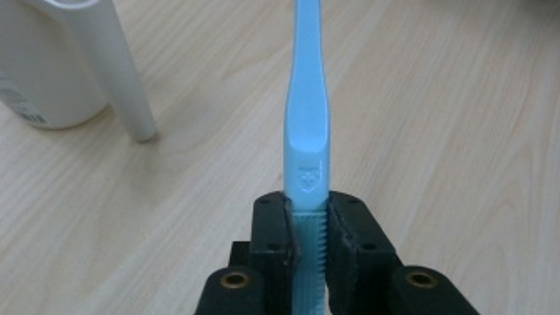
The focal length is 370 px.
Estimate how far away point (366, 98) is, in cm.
24.3
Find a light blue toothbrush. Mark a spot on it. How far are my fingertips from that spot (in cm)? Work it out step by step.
Where the fingertips would meet: pixel (307, 220), depth: about 11.4 cm
Light blue toothbrush: pixel (307, 138), depth: about 9.5 cm
Forward = object depth - fingertip depth = 9.5 - 11.4 = -1.9 cm
Right of the fingertips: about -0.2 cm
Down from the fingertips: about -2.3 cm
Total distance = sqrt(forward^2 + right^2 + down^2) = sqrt((-1.9)^2 + (-0.2)^2 + (-2.3)^2) = 3.0 cm
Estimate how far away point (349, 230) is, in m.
0.085
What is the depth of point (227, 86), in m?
0.243
